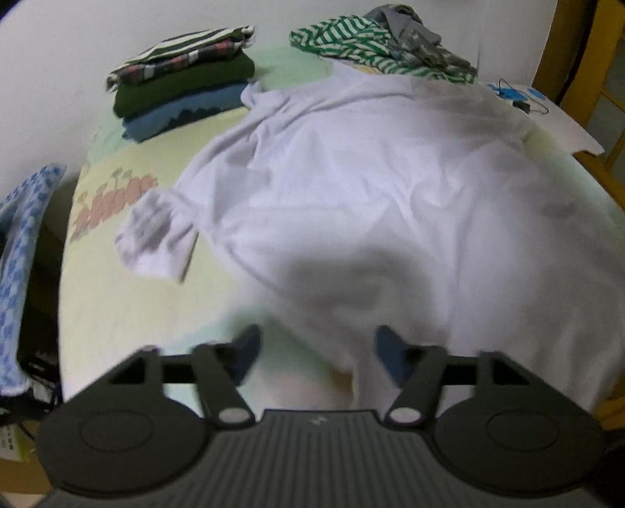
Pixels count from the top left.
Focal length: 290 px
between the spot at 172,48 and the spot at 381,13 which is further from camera Farther: the spot at 381,13
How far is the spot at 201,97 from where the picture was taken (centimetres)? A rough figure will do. 34 cm from the camera.
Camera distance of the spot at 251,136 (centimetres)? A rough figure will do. Somewhere near 30 cm.
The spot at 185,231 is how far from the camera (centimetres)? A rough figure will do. 25 cm from the camera.
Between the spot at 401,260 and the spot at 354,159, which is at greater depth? The spot at 354,159, by depth.
